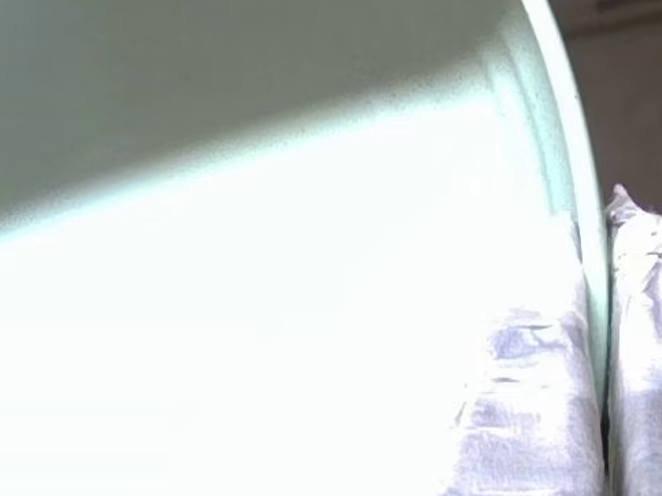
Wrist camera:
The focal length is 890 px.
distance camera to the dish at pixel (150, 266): 203 mm
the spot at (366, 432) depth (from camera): 178 mm
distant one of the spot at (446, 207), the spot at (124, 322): The spot at (124, 322)
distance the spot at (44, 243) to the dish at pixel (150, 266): 28 mm
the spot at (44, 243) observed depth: 215 mm
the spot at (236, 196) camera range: 190 mm
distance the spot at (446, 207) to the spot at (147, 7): 76 mm
